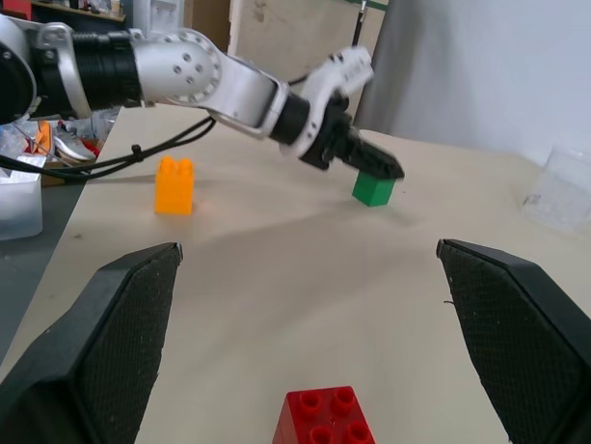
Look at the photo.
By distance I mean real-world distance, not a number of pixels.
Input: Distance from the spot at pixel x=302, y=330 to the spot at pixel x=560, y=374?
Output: 19.4 centimeters
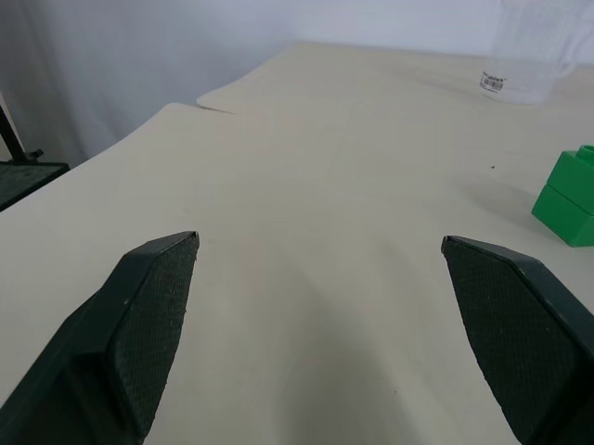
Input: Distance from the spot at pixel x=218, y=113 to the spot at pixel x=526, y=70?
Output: 32.6 centimeters
